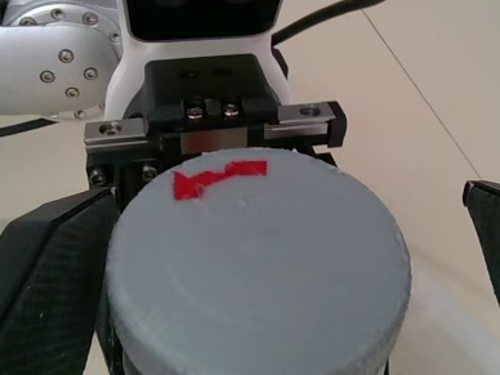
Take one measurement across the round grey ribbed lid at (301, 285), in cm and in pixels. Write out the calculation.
True size ≈ 4.5 cm
Edges: (107, 285), (410, 285)
Size in the image = 410 - 107 = 303 px
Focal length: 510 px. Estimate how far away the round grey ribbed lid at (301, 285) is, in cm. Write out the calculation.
Depth = focal length · true size / size in the image = 510 · 4.5 / 303 = 7.6 cm
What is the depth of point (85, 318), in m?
0.078
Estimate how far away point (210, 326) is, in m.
0.067
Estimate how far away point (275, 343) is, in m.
0.066
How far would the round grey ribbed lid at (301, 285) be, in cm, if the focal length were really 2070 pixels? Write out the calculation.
Depth = focal length · true size / size in the image = 2070 · 4.5 / 303 = 30.7 cm
